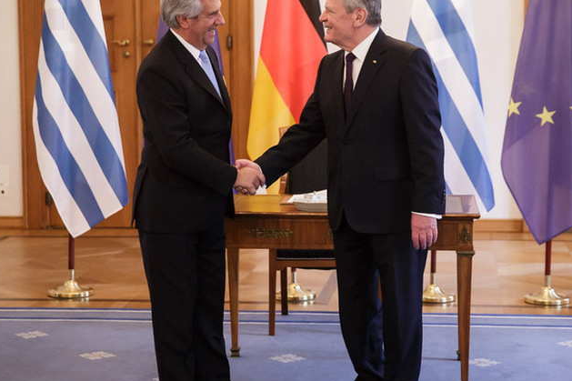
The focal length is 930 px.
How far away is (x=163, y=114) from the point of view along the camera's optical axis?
315cm

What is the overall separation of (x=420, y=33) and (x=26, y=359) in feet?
8.57

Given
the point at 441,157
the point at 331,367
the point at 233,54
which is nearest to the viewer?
the point at 441,157

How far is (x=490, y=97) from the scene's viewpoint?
692 cm

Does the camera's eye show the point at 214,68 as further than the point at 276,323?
No

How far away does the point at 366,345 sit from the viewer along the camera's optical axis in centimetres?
333

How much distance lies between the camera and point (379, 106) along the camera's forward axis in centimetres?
312

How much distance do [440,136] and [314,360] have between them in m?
1.33

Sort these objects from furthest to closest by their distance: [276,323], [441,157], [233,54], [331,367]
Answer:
[233,54]
[276,323]
[331,367]
[441,157]

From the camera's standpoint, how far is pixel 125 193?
519 cm

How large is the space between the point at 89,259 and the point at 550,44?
3.25 metres

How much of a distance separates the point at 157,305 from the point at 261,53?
269 centimetres

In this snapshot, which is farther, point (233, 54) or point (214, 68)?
point (233, 54)

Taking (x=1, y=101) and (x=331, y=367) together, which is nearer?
(x=331, y=367)

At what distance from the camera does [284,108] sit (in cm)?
562

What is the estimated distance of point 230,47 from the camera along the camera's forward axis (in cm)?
707

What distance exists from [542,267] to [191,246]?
3.14 metres

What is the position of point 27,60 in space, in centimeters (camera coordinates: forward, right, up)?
(722, -198, 100)

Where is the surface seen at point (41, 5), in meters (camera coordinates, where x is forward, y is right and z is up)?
(7.21, -1.88, 1.43)

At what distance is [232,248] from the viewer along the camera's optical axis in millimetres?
3884

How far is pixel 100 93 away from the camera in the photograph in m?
5.18

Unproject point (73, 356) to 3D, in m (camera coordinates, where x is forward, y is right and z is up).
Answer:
(4.12, -0.92, -0.72)

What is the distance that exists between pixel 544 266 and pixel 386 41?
9.65 ft
